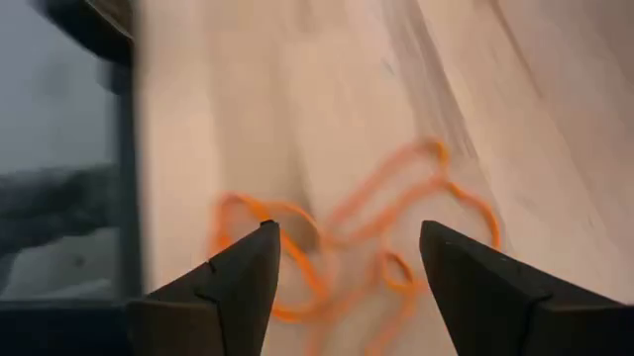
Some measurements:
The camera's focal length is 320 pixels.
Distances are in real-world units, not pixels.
Please determine how far apart the spot at (441, 235) and the spot at (48, 331) are.
~86 millimeters.
Is the spot at (441, 235) less than 43 millimeters away from where the picture was taken?
No.
distance from camera to the spot at (466, 230)?
~172 millimeters.
what depth is the spot at (357, 115) at
~197 millimeters.
What's the distance to the spot at (304, 67) from the camera position?
~210 millimeters.
I'm trying to tell which is farther from the camera, the spot at (48, 331) or the spot at (308, 147).
The spot at (308, 147).
